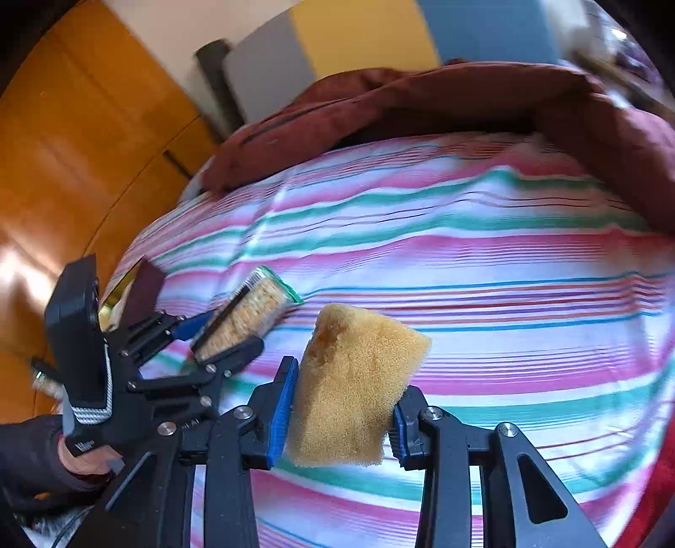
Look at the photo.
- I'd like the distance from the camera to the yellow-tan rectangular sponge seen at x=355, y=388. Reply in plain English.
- 92 millimeters.
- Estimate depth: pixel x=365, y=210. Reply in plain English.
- Maybe 225 millimeters.
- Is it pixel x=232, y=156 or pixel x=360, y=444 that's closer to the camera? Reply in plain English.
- It's pixel x=360, y=444.
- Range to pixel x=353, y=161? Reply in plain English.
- It's about 277 millimeters away.
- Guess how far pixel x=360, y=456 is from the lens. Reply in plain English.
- Maybe 84 millimeters.
